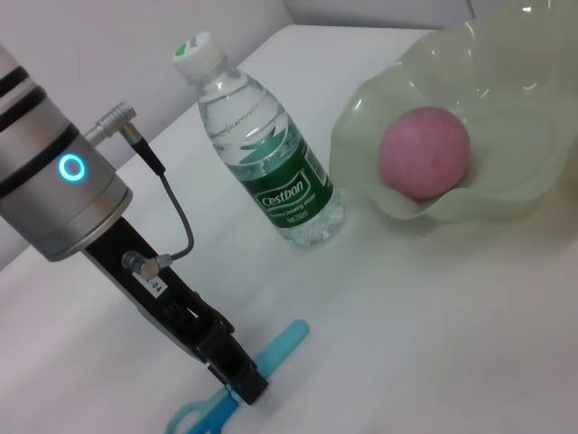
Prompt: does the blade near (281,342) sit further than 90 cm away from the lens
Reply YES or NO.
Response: NO.

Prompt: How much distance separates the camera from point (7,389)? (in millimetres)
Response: Estimated at 527 mm.

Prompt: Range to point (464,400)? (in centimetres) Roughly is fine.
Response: 29 cm or so.

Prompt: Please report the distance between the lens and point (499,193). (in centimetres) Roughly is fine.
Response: Close to 37 cm.

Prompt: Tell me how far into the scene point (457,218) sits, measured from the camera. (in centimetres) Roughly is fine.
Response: It's about 36 cm away.

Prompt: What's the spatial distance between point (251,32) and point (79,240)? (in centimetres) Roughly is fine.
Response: It's about 65 cm.

